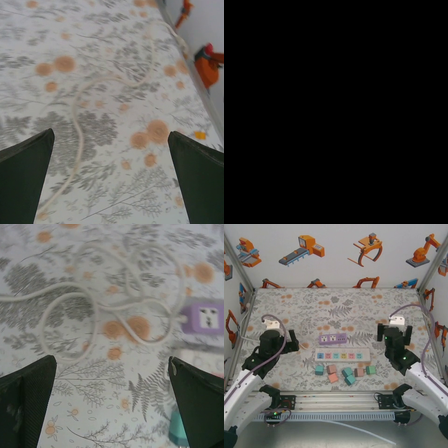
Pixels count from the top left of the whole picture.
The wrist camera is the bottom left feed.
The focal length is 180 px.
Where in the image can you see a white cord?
(88, 303)

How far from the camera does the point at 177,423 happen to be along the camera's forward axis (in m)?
0.282

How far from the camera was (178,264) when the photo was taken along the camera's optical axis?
1.104 feet

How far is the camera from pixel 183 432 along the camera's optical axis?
0.276m

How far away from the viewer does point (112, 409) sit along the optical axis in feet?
0.939

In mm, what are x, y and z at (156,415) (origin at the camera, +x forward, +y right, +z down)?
(298, 72, 129)

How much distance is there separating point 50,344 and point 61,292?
84 mm

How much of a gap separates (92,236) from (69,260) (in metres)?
0.060

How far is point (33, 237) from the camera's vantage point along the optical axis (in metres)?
0.291

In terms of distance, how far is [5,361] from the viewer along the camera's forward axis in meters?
0.265

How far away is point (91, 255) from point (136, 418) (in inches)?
10.97

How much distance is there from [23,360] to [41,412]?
173 millimetres

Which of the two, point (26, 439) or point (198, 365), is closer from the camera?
point (26, 439)

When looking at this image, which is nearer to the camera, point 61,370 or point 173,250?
point 61,370

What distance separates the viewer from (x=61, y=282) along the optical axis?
29.2cm

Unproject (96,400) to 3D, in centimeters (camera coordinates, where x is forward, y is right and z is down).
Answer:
(28.3, -2.4, 10.1)

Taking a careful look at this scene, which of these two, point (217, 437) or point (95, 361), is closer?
point (217, 437)

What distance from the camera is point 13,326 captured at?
0.890 feet
